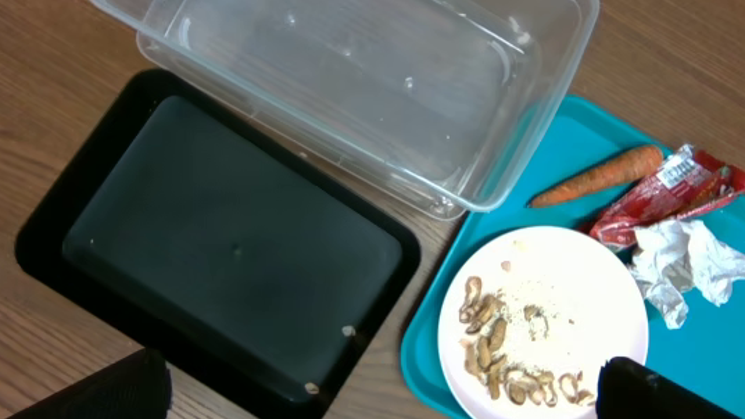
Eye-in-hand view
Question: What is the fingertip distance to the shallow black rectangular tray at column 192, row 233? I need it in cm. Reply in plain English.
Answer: Straight-line range from the fingertips to the shallow black rectangular tray: 32.9 centimetres.

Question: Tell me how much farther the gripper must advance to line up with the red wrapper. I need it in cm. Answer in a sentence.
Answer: For the fingertips to be even with the red wrapper, the arm must advance 29.8 centimetres.

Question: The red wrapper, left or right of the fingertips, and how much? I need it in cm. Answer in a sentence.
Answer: The off-center distance of the red wrapper from the gripper centerline is 27.7 centimetres to the right.

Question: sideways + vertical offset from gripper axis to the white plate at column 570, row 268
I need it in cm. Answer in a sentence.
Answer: The in-plane displacement from the gripper axis to the white plate at column 570, row 268 amounts to 16.5 centimetres to the right and 14.7 centimetres down.

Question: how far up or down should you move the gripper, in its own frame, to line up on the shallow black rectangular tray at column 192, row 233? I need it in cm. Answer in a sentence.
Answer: The up/down move of the end effector in its own frame that lines it up with the shallow black rectangular tray at column 192, row 233 is 11.0 centimetres down.

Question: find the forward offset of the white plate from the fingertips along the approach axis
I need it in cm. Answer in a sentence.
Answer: Ignoring sideways offset, the white plate is ahead of the fingertips along the tool axis by 26.8 centimetres.

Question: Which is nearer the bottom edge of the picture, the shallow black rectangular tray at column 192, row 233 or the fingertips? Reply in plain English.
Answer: The fingertips are closer to the bottom edge than the shallow black rectangular tray at column 192, row 233.

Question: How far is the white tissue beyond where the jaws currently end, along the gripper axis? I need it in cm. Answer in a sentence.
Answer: Along where the gripper points, the separation between its tips and the white tissue is 25.4 centimetres.

